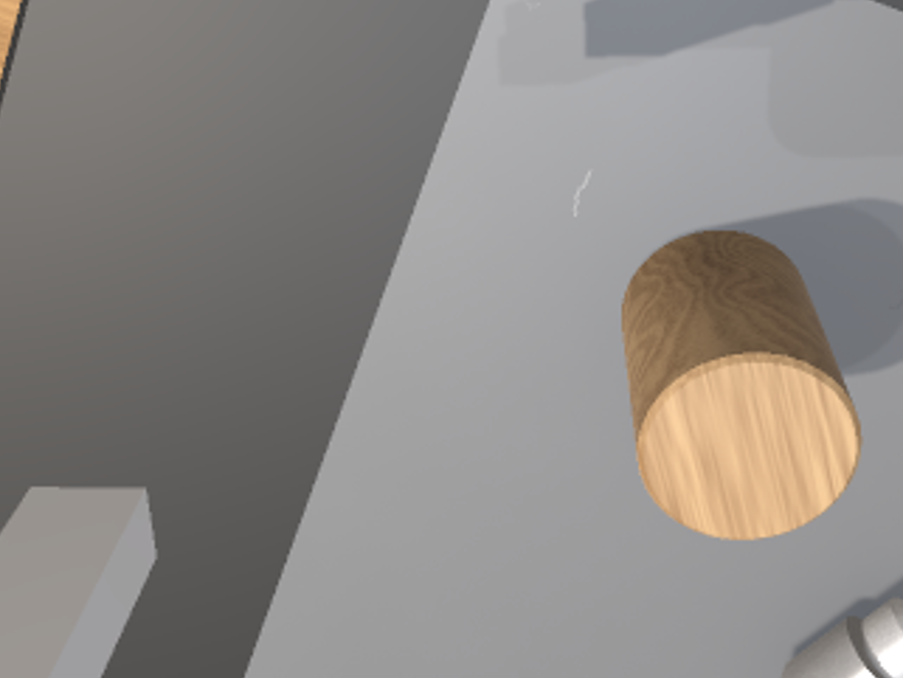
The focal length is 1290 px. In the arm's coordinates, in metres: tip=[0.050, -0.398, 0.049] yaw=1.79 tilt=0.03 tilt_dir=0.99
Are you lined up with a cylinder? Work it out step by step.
Cylinder: pixel (735, 389)
Spot straight below the gripper: (558, 127)
Offset right in the image ≈ 0.030 m
Offset up in the image ≈ -0.029 m
Image right, in the arm's axes = (cos(yaw), sin(yaw)) = (cos(1.79), sin(1.79)) = (-0.217, 0.976)
Image up, in the arm's axes = (-sin(yaw), cos(yaw)) = (-0.976, -0.217)
Move = offset right * image right + offset up * image up = 0.030 * (-0.217, 0.976) + (-0.029) * (-0.976, -0.217) = (0.022, 0.036) m
Goal = tip + move = (0.050, -0.398) + (0.022, 0.036) = (0.072, -0.362) m
Distance to move = sqrt(0.022^2 + 0.036^2) = 0.042 m
Lined up (within 0.02 m)? 0.042 >= 0.02, so no
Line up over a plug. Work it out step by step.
Plug: pixel (870, 654)
Spot straight below the gripper: (558, 127)
Offset right in the image ≈ 0.071 m
Offset up in the image ≈ -0.123 m
Image right, in the arm's axes = (cos(yaw), sin(yaw)) = (cos(1.79), sin(1.79)) = (-0.217, 0.976)
Image up, in the arm's axes = (-sin(yaw), cos(yaw)) = (-0.976, -0.217)
Move = offset right * image right + offset up * image up = 0.071 * (-0.217, 0.976) + (-0.123) * (-0.976, -0.217) = (0.105, 0.096) m
Goal = tip + move = (0.050, -0.398) + (0.105, 0.096) = (0.155, -0.302) m
Distance to move = sqrt(0.105^2 + 0.096^2) = 0.142 m
Lined up to begin with (within 0.02 m)? 0.142 >= 0.02, so no
